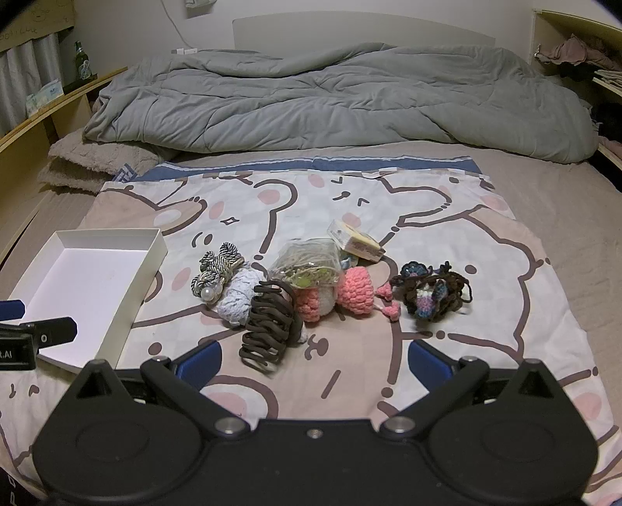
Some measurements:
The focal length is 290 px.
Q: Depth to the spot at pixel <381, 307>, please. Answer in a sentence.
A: The range from the camera to the spot at pixel <381, 307> is 36.9 centimeters.
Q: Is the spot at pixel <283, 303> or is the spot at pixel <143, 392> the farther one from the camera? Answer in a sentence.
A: Measured from the camera, the farther of the spot at pixel <283, 303> and the spot at pixel <143, 392> is the spot at pixel <283, 303>.
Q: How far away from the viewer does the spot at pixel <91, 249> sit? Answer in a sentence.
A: The spot at pixel <91, 249> appears at a camera distance of 47.3 centimeters.
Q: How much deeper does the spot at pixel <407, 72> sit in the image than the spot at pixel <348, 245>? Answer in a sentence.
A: Subtracting the depth of the spot at pixel <348, 245> from that of the spot at pixel <407, 72> gives 41.7 centimeters.
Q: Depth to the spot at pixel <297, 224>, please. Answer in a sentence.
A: The spot at pixel <297, 224> lies at roughly 49.6 centimeters from the camera.
